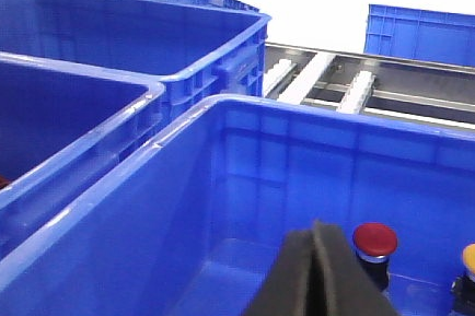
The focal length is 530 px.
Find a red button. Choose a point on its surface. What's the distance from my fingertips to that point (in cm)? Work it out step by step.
Where the fingertips would meet: at (314, 267), depth ≈ 11.7 cm
Red button: at (373, 237), depth ≈ 43.6 cm
Forward = object depth - fingertip depth = 43.6 - 11.7 = 31.9 cm
Right of the fingertips ≈ 5.0 cm
Down from the fingertips ≈ 6.2 cm
Distance = √(forward² + right² + down²) = √(31.9² + 5.0² + 6.2²) = 32.9 cm
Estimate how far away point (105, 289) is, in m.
0.342
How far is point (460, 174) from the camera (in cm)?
44.4
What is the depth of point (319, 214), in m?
0.497
